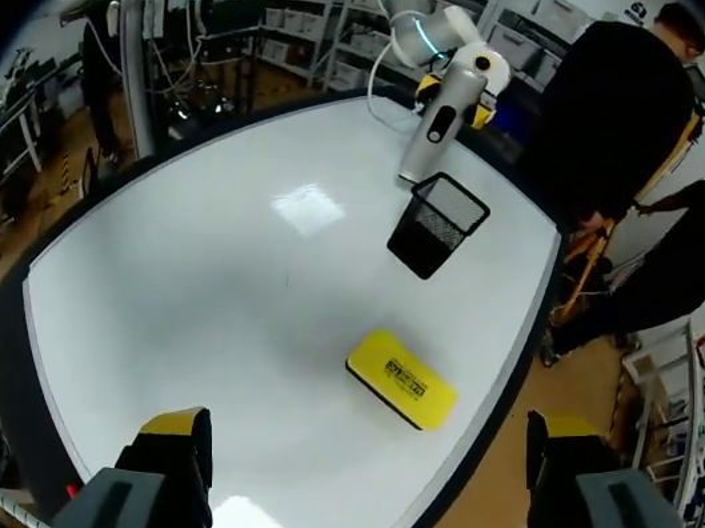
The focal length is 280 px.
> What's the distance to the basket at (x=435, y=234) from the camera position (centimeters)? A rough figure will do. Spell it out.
twenty-nine centimetres
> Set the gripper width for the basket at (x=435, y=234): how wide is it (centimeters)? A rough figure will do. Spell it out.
seven centimetres
